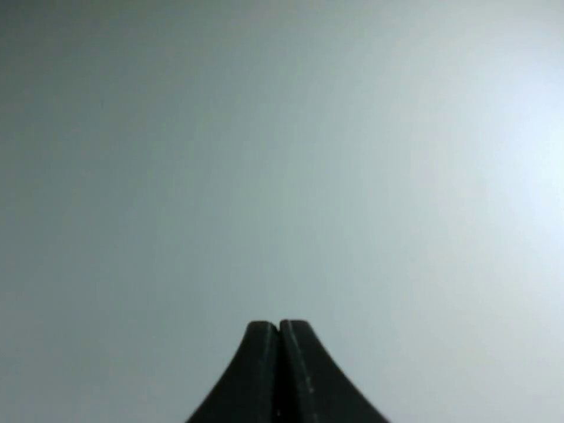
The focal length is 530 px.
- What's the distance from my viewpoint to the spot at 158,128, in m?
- 0.45 m
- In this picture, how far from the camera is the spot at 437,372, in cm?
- 42 cm
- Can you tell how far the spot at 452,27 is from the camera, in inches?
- 21 in
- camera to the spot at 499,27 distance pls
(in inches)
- 21 in
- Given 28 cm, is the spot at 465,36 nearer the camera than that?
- no
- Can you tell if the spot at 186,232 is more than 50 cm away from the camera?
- no
